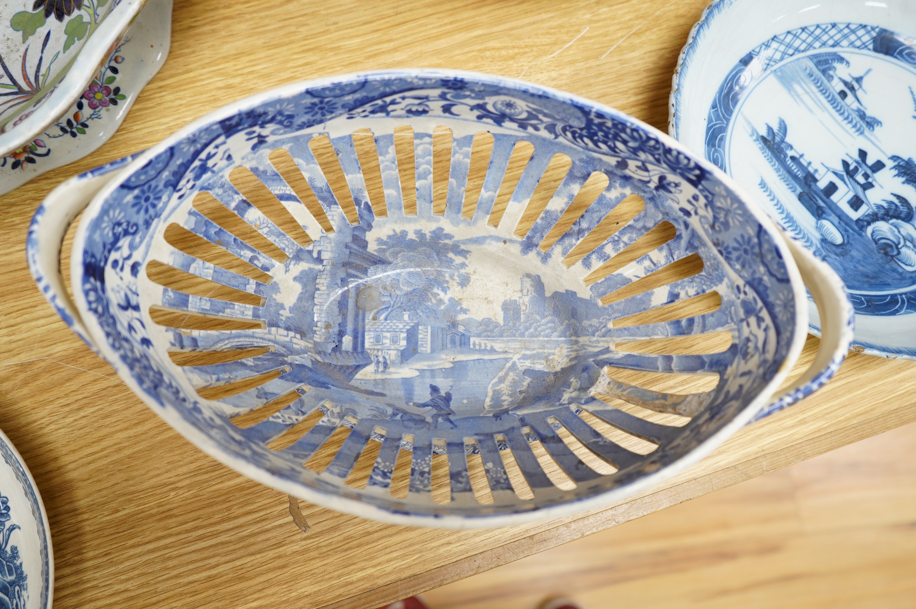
The z-distance from the camera to the basket handle near 55,234 is 213 millimeters.
